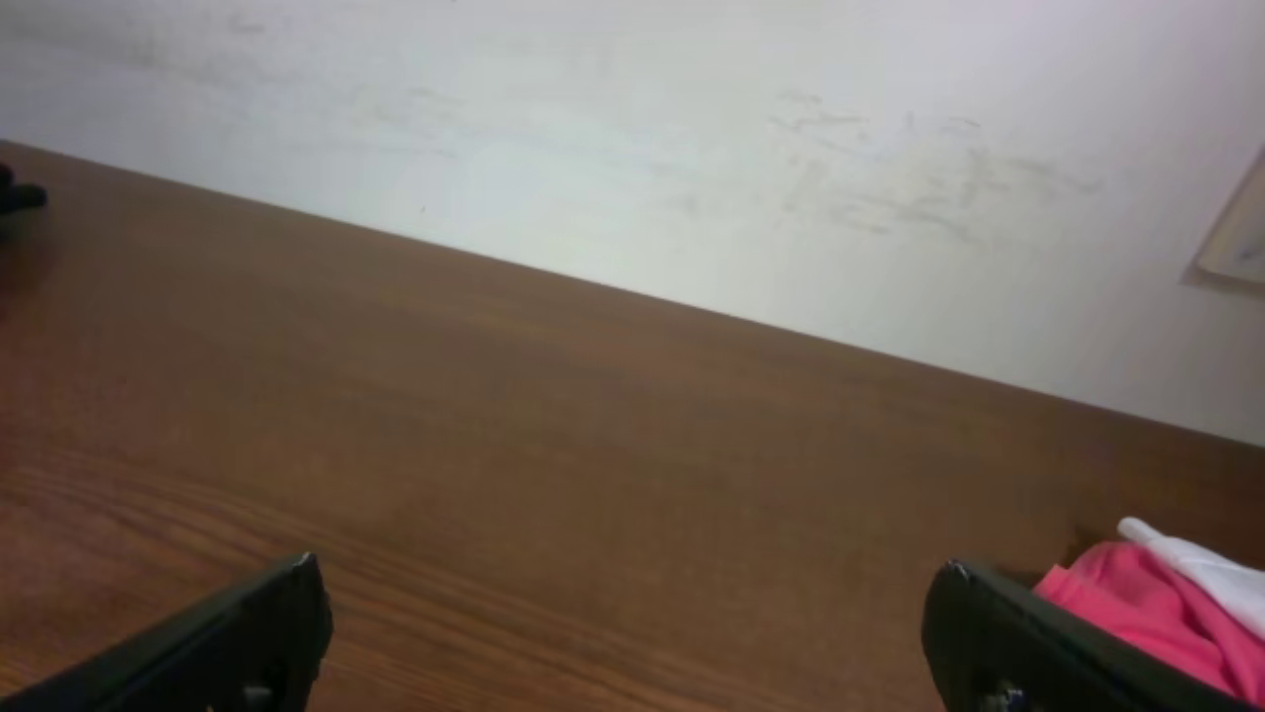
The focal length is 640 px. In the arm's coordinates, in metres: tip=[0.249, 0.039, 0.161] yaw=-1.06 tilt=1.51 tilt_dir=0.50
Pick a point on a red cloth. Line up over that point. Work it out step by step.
Red cloth: pixel (1121, 590)
Going straight down, the gripper lands: below the image
Offset right in the image ≈ 0.300 m
Offset up in the image ≈ 0.181 m
Image right, in the arm's axes = (cos(yaw), sin(yaw)) = (cos(-1.06), sin(-1.06)) = (0.489, -0.872)
Image up, in the arm's axes = (-sin(yaw), cos(yaw)) = (0.872, 0.489)
Move = offset right · image right + offset up · image up = 0.300 · (0.489, -0.872) + 0.181 · (0.872, 0.489) = (0.305, -0.173) m
Goal = tip + move = (0.249, 0.039) + (0.305, -0.173) = (0.554, -0.134) m
Length of the move = √(0.305² + (-0.173)²) = 0.351 m
Lined up before moving (within 0.02 m)? 0.351 ≥ 0.02, so no
